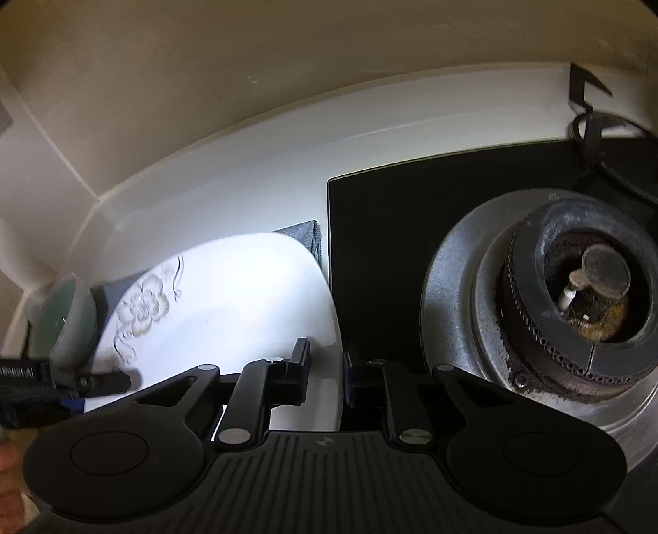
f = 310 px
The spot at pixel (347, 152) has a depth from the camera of 29 cm.
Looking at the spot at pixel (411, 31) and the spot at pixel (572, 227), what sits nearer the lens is the spot at pixel (572, 227).
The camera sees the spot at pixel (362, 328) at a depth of 17 cm.
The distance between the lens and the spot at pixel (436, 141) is 26 cm.
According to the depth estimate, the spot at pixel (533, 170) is 20 cm from the camera.
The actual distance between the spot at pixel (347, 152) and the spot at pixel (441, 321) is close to 20 cm.
